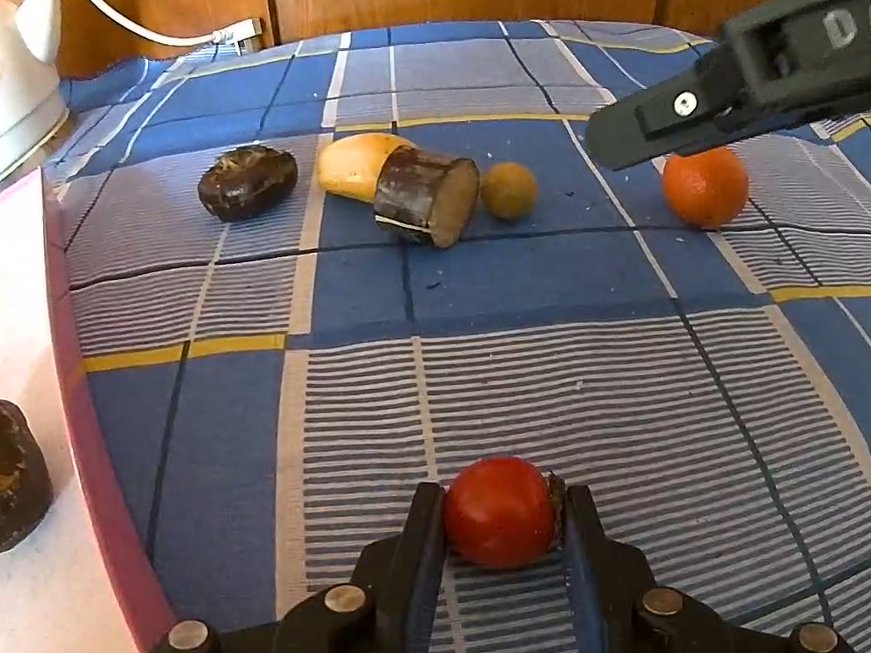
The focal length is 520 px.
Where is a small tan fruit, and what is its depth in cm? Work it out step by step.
Location: (505, 185)
Edges: (480, 192), (537, 192)
Span in the image = 537 − 480 = 57 px
Real span ≈ 2.3 cm
Distance from the camera = focal length × real span ÷ span in the image = 520 × 2.3 ÷ 57 = 21.0 cm
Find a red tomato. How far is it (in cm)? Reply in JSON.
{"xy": [496, 513], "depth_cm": 10.7}
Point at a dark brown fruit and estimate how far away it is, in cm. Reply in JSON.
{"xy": [247, 181], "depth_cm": 18.8}
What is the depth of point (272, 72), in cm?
32.0
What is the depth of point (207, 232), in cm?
19.7
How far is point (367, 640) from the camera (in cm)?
6.9
